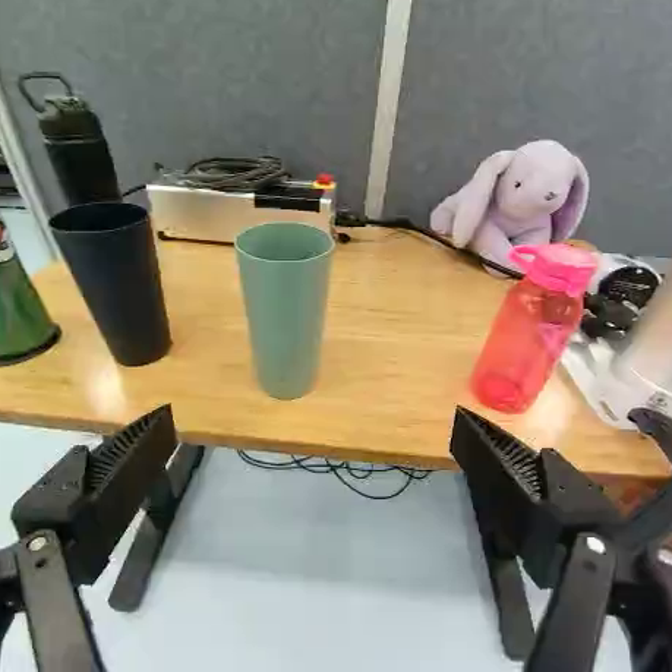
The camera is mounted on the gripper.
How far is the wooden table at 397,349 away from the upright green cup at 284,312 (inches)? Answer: 7.9 inches
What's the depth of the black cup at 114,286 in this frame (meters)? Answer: 0.340 meters
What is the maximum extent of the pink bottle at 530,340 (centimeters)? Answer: 17.4 centimeters
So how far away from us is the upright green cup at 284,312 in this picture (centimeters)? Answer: 30.2 centimeters
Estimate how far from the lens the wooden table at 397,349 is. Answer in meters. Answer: 0.449 meters
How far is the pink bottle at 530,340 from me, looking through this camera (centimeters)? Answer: 31.9 centimeters
